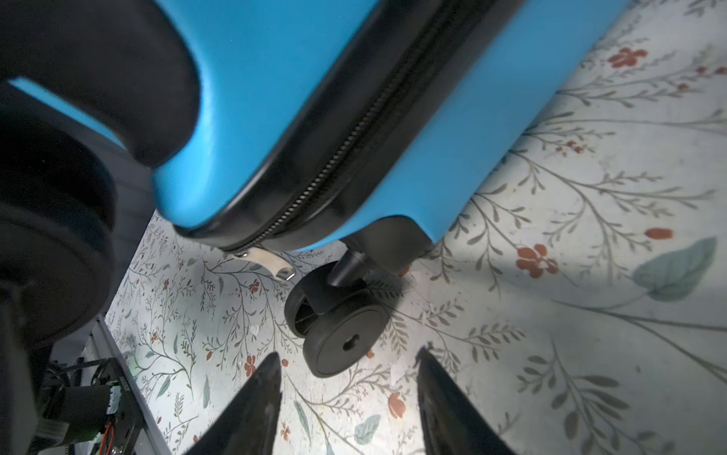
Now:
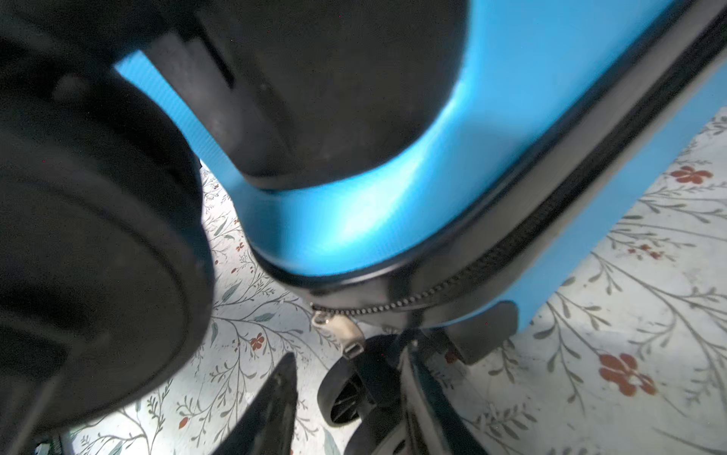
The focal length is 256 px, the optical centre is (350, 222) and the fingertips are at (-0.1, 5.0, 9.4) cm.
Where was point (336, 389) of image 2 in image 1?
[293, 310]
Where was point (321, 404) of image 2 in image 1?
[288, 324]
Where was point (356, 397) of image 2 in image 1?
[315, 314]
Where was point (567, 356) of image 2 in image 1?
[492, 254]
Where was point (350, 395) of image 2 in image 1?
[309, 314]
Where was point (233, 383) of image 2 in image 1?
[240, 321]
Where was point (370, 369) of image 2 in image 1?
[317, 291]
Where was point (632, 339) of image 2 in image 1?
[546, 230]
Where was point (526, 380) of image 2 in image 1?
[459, 279]
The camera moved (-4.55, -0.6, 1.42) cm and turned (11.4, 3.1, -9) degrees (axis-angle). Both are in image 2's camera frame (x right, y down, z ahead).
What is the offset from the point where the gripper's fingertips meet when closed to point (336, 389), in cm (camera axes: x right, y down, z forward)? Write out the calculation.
Same point in image 1: (293, 310)
Lens distortion: small
Corrected for the turn = (293, 310) rotated by (-11.4, -3.1, 9) degrees = (253, 361)
Disparity in x = 253 − 336 = -83 px
Pixels from centre = 253 − 350 = -97 px
Depth = (focal length × move right − pixels from centre × move ahead) / disparity = (256 × (-4.55) − (-97) × 1.42) / (-83) = (-1164.8 − (-137.74)) / (-83) = -1027.06 / (-83) = 12.4 cm
Right of the camera ≈ -0.7 cm
Down from the camera ≈ 7.6 cm
Offset = (right, down, depth) − fingertips = (-0.7, 7.6, 12.4) − (-0.1, 5.0, 9.4) = (-0.6, 2.6, 3.0) cm
Between the fingers? no
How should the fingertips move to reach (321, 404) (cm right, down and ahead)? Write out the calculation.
Same point in image 1: (288, 324)
Lens distortion: small
Corrected for the turn = (288, 324) rotated by (-11.4, -3.1, 9) degrees = (244, 377)
Disparity in x = 244 − 321 = -77 px
Pixels from centre = 244 − 350 = -106 px
Depth = (focal length × move right − pixels from centre × move ahead) / disparity = (256 × (-4.55) − (-106) × 1.42) / (-77) = (-1164.8 − (-150.52)) / (-77) = -1014.28 / (-77) = 13.2 cm
Right of the camera ≈ -1.5 cm
Down from the camera ≈ 8.9 cm
Offset = (right, down, depth) − fingertips = (-1.5, 8.9, 13.2) − (-0.1, 5.0, 9.4) = (-1.4, 3.9, 3.8) cm
Between the fingers? no
